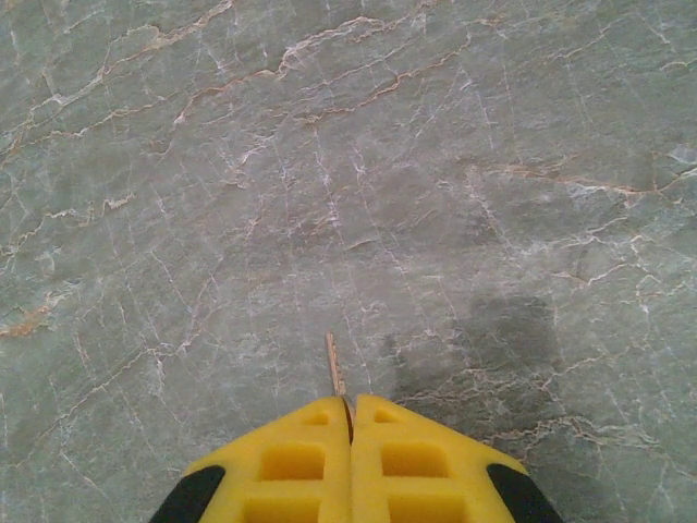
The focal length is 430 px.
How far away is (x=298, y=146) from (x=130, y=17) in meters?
0.115

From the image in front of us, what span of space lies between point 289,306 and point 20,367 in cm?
12.6

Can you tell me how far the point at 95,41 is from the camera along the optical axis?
19.7 cm

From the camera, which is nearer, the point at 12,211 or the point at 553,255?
the point at 553,255

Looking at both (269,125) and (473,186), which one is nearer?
(473,186)

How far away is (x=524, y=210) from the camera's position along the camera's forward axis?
12.5cm

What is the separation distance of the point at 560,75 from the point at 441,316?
0.267 feet

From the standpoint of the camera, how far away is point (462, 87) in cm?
13.7

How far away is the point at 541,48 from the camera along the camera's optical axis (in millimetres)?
131

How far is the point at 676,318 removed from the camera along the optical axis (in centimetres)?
10.8

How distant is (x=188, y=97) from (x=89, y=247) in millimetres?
75

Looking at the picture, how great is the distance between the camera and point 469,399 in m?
0.121

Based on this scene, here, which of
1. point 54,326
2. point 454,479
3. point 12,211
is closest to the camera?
point 454,479

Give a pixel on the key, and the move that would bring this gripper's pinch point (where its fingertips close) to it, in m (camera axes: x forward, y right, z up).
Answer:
(333, 371), offset (0.040, -0.006, 0.000)

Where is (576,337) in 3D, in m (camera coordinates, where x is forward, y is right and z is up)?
(0.115, 0.061, -0.022)

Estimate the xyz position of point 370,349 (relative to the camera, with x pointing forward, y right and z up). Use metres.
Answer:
(0.132, 0.006, -0.028)

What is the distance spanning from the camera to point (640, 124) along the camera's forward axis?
0.390ft

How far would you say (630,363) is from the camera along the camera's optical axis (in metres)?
0.110
